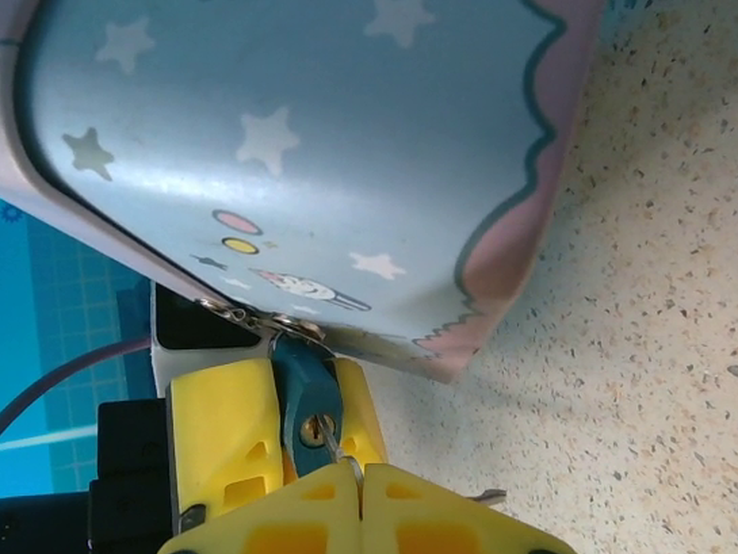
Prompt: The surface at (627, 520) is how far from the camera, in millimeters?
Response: approximately 195 millimeters

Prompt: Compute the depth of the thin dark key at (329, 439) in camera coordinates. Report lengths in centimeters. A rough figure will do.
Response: approximately 12 centimeters

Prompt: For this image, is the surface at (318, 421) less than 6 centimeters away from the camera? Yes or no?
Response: no

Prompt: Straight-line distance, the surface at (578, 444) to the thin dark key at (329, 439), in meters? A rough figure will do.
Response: approximately 0.14 meters

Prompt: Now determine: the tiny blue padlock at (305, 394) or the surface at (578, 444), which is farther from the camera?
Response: the surface at (578, 444)

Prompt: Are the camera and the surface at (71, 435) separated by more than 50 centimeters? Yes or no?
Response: yes

